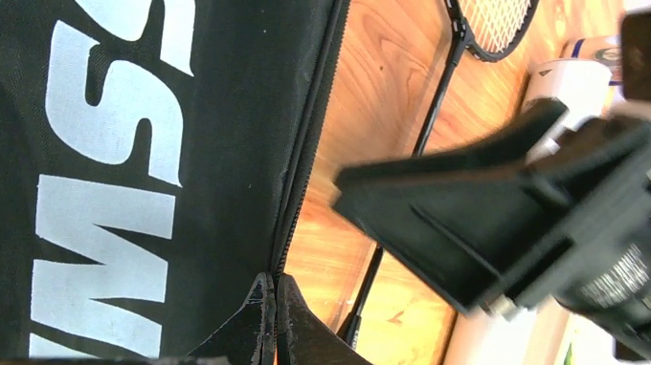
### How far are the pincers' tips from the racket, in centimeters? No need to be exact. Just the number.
32

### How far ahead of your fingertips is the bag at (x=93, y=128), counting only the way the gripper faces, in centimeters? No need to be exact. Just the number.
4

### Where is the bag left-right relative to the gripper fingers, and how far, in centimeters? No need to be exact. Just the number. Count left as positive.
7

